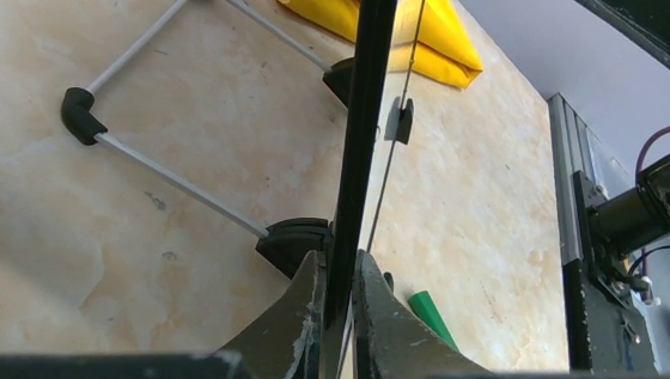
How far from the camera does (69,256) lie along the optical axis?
0.611 feet

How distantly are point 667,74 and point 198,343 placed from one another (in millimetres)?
825

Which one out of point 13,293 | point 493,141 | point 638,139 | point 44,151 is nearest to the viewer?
point 13,293

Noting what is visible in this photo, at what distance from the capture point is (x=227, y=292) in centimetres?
22.2

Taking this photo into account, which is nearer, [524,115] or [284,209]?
[284,209]

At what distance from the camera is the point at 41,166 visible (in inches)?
7.74

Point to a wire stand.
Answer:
(79,116)

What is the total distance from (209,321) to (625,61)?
0.784 meters

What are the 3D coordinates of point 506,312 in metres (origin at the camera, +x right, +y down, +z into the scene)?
(0.124, 0.089, 0.370)

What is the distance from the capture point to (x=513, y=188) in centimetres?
50.1

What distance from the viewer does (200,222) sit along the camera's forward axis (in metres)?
0.232

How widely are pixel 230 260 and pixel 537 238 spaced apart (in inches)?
13.40

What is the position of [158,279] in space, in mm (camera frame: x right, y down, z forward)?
(-70, 36, 204)

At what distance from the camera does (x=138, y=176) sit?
22.3cm

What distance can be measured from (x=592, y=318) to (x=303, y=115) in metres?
0.323

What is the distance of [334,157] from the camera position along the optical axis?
32.7 centimetres

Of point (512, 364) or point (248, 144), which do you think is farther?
point (512, 364)

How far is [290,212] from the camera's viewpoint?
274 mm
